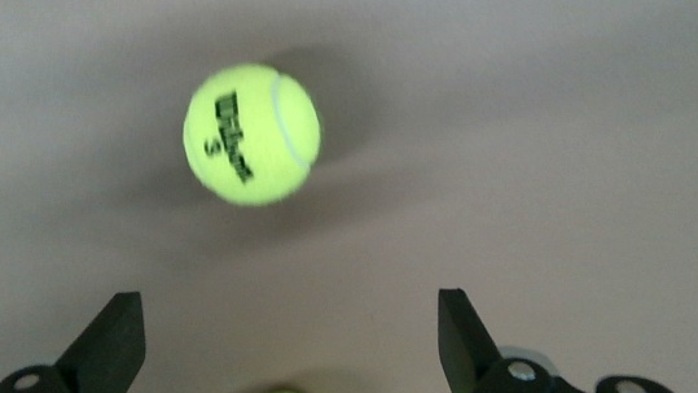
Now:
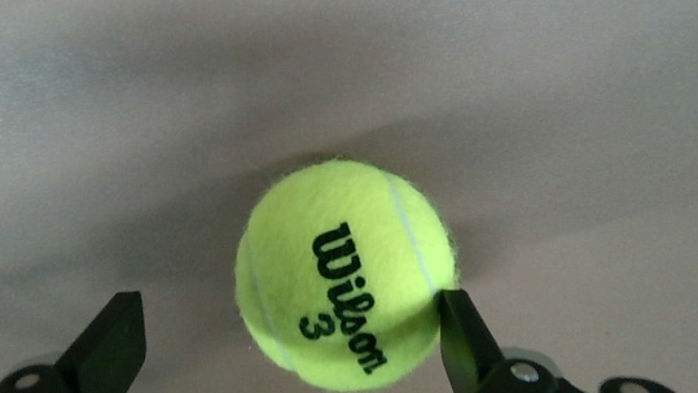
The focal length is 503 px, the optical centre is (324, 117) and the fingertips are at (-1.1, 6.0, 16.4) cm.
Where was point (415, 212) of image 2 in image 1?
[285, 93]
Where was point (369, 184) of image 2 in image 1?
[258, 74]
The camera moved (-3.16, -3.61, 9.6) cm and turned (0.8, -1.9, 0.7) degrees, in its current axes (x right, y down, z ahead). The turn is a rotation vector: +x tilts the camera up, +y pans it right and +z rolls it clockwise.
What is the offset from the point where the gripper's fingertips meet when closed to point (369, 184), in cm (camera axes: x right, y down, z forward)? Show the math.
In image 1: (258, 74)
Lens distortion: small
Corrected for the turn = (258, 74) rotated by (-0.8, 1.9, -0.7) degrees = (274, 82)
Parallax in y = 82 − 184 = -102 px
Pixels from centre = 82 − 117 = -35 px
Depth = (focal length × move down − pixels from centre × move ahead) / parallax = (503 × (-3.61) − (-35) × 9.6) / (-102) = (-1815.83 − (-336)) / (-102) = -1479.83 / (-102) = 14.5 cm
Right of the camera = (x − centre x) × depth / focal length = (369 − 324) × 14.5 / 503 = 1.3 cm
Down from the camera = (y − centre y) × depth / focal length = (184 − 117) × 14.5 / 503 = 1.9 cm
Offset = (right, down, depth) − fingertips = (1.3, 1.9, 14.5) − (-1.1, 6.0, 16.4) = (2.4, -4.1, -1.9) cm
Between the fingers? no
